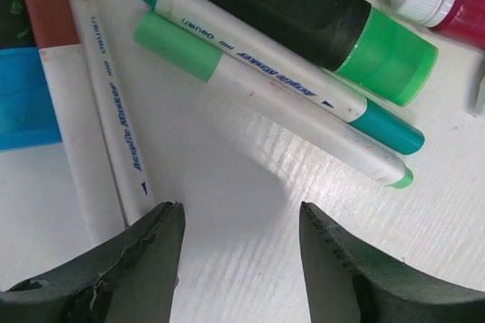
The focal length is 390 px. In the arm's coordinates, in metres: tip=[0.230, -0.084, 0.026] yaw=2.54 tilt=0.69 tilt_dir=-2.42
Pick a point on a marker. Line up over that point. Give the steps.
Marker: pixel (252, 90)
Going straight down, the gripper lands at: (234, 203)
Gap right in the picture ≈ 0.005 m
Gap up in the picture ≈ 0.045 m
Picture right, in the arm's axes = (cos(yaw), sin(yaw)) = (cos(2.54), sin(2.54)) = (-0.824, 0.566)
Picture up, in the arm's axes = (-sin(yaw), cos(yaw)) = (-0.566, -0.824)
Move = gap right * picture right + gap up * picture up = 0.005 * (-0.824, 0.566) + 0.045 * (-0.566, -0.824) = (-0.030, -0.034) m
Goal = tip + move = (0.230, -0.084) + (-0.030, -0.034) = (0.200, -0.118) m
Length of the move = sqrt((-0.030)^2 + (-0.034)^2) = 0.045 m
Lined up to begin with (within 0.02 m)? 0.045 >= 0.02, so no
